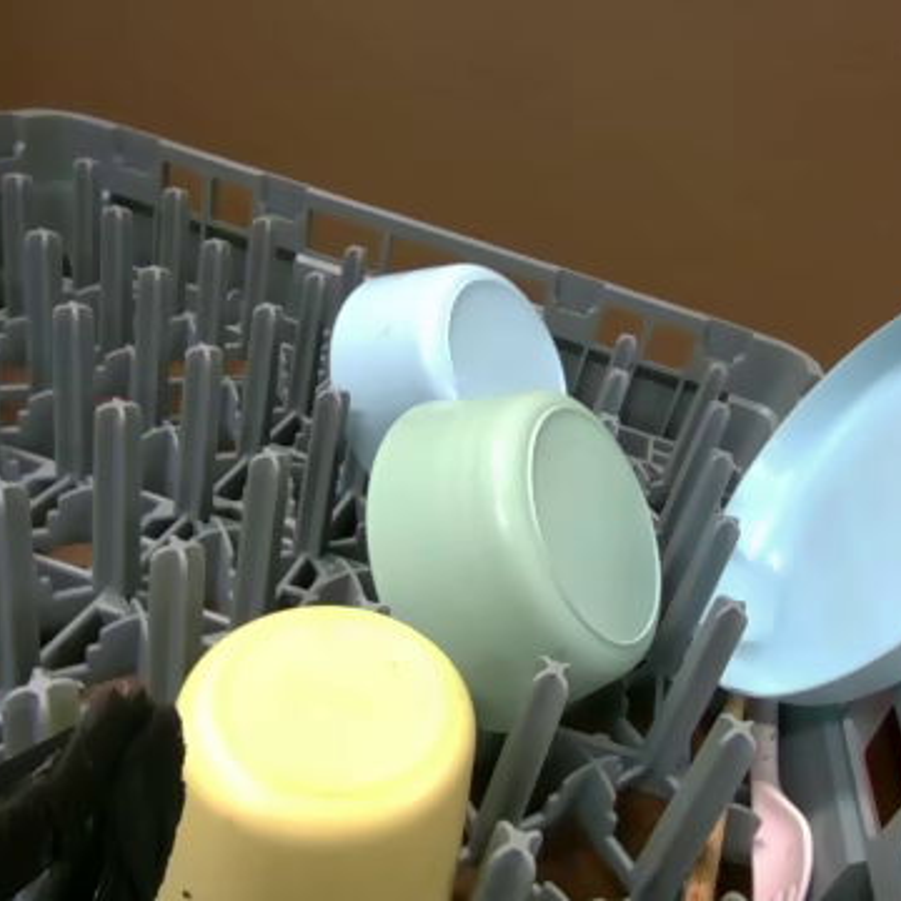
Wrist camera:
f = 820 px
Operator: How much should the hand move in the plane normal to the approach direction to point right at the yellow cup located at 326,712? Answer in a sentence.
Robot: The in-plane displacement from the gripper axis to the yellow cup located at 326,712 amounts to 4.6 centimetres to the left and 3.9 centimetres down.
